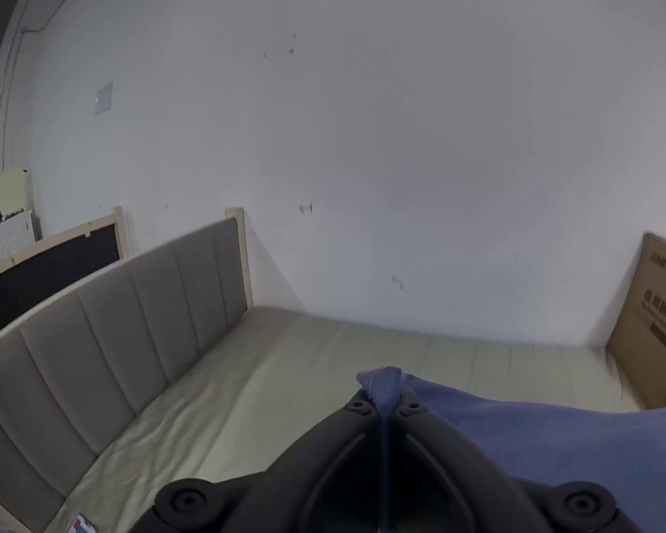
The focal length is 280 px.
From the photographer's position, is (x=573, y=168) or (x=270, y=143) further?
(x=270, y=143)

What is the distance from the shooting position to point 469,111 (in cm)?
67.6

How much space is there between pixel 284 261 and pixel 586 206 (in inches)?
42.75

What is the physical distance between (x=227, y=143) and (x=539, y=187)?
3.553 feet

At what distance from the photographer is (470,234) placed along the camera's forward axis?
803mm

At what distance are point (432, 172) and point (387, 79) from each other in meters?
0.324

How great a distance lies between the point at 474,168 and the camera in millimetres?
731

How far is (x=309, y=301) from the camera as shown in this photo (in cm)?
107.2

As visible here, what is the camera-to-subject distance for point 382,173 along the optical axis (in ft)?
2.716

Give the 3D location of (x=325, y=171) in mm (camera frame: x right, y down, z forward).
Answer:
(-31, -306, 882)

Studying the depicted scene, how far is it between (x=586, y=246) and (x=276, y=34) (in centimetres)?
130.1

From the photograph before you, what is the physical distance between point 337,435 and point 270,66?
1061 mm

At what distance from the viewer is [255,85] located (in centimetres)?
84.5

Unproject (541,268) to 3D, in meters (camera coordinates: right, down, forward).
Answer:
(0.689, 0.007, 0.755)

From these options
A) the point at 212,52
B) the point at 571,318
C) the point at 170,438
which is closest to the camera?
the point at 170,438

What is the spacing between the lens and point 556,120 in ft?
1.914

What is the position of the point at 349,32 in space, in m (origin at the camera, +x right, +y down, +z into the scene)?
(0.011, -0.740, 0.691)

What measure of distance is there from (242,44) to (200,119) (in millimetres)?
327

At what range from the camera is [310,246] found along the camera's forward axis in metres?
0.992

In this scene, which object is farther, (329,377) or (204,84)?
(204,84)

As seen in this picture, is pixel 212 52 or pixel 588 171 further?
pixel 212 52

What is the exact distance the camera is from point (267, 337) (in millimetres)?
930

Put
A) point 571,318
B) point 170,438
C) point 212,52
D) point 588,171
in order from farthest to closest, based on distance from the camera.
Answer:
1. point 212,52
2. point 571,318
3. point 588,171
4. point 170,438
